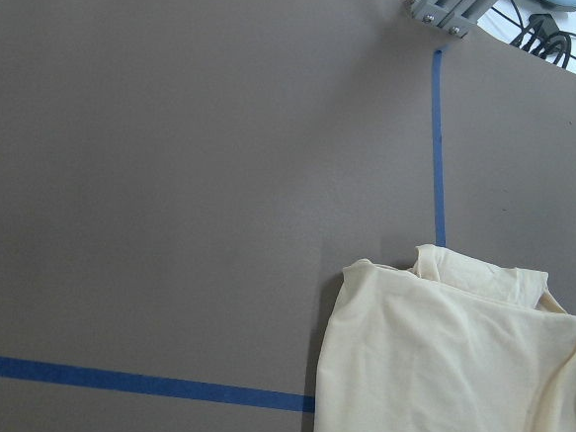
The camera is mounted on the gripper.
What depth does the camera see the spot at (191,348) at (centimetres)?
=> 28.3
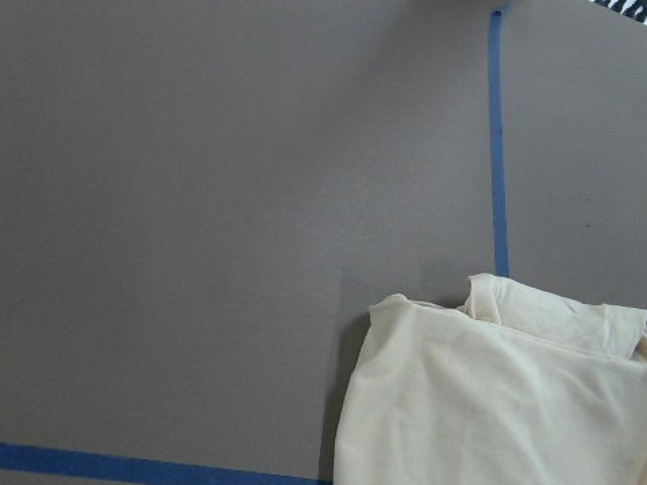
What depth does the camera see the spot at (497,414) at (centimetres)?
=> 32.9
